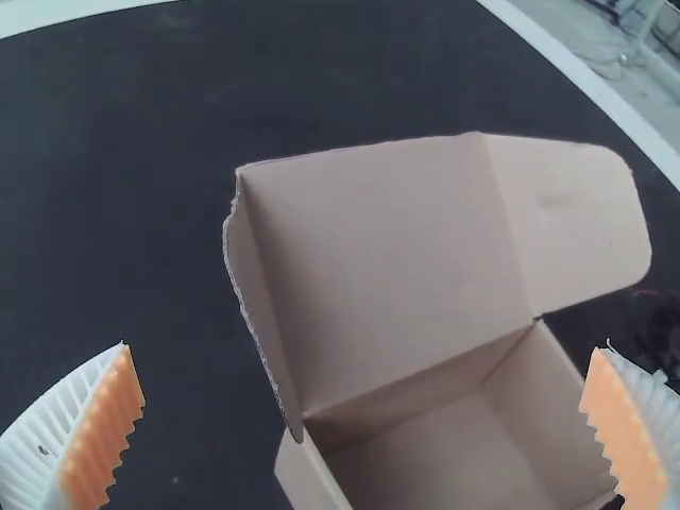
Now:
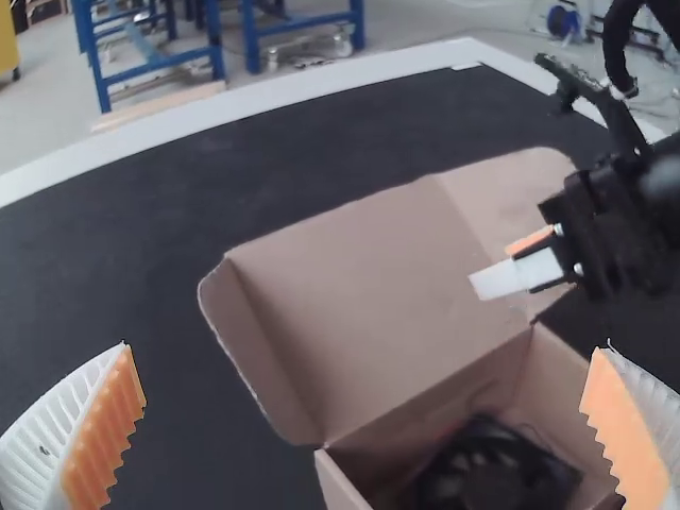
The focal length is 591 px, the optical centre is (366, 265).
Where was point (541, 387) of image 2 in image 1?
[525, 383]
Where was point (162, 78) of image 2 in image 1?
out of view
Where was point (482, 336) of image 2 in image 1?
[490, 327]
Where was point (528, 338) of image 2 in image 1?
[525, 332]
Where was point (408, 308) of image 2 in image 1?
[422, 285]
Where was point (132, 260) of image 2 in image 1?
[69, 139]
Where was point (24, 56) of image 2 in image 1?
out of view
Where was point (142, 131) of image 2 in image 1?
out of view
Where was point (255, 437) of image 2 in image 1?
[201, 386]
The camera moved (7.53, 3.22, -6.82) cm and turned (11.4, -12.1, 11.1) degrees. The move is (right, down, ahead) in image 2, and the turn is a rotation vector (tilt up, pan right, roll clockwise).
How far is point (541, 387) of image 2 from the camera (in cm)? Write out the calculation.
Match in image 1: (525, 383)
Lens distortion: too large to triangulate
Estimated depth ≈ 38.7 cm
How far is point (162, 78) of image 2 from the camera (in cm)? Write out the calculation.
Match in image 1: out of view, so can't triangulate
Estimated depth ≈ 308.5 cm
